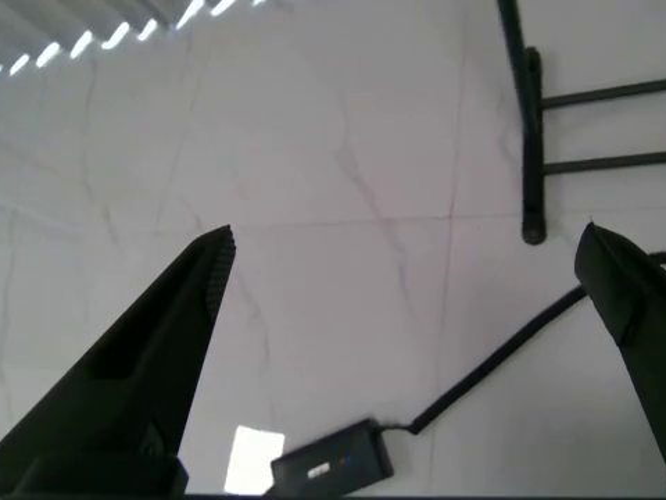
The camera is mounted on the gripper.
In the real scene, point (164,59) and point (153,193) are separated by 0.50 metres, point to point.
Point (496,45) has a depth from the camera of 0.94 metres.
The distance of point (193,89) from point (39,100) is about 0.79 metres.
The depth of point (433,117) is 0.95 metres.
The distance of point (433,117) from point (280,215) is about 0.40 metres.
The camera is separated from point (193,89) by 1.37 metres.
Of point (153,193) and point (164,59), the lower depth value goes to point (153,193).
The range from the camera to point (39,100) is 1.76 metres.
